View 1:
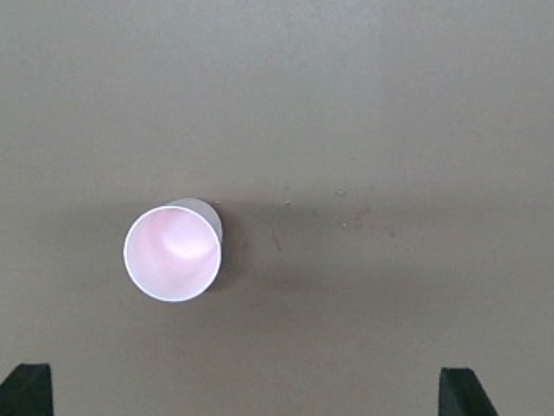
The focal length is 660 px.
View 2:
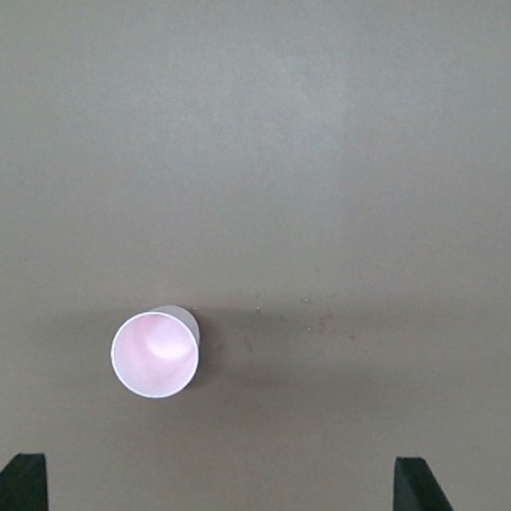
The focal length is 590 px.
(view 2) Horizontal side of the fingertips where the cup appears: left
